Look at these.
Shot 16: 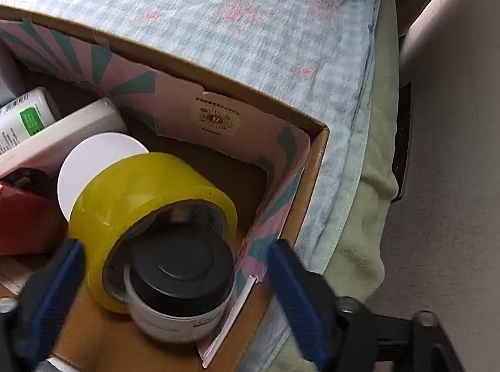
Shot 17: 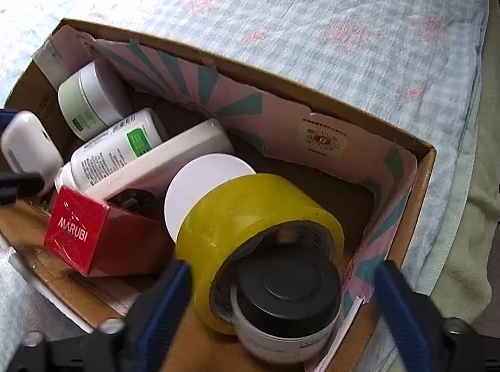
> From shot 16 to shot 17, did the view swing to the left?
yes
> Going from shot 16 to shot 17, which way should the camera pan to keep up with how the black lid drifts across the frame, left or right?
right
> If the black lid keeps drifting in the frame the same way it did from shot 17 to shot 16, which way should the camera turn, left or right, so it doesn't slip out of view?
left
